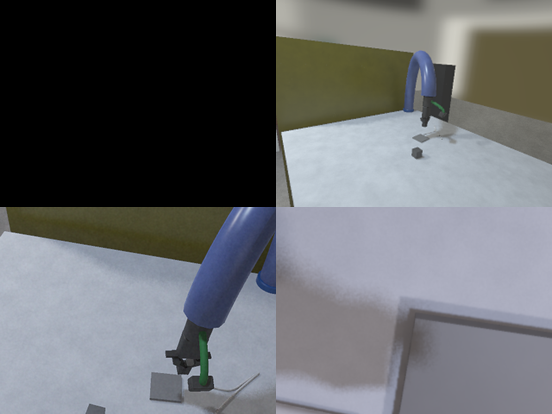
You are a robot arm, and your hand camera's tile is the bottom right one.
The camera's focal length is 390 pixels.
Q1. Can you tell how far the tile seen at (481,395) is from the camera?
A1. 6.2 inches

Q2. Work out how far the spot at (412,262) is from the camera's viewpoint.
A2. 5.7 inches

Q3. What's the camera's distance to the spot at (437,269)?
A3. 5.8 inches

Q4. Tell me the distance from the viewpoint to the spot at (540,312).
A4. 6.0 inches

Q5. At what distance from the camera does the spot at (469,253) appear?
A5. 5.7 inches

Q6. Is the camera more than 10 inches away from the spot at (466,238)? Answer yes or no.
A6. No

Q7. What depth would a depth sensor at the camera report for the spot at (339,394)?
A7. 6.4 inches

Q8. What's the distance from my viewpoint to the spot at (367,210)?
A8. 5.5 inches

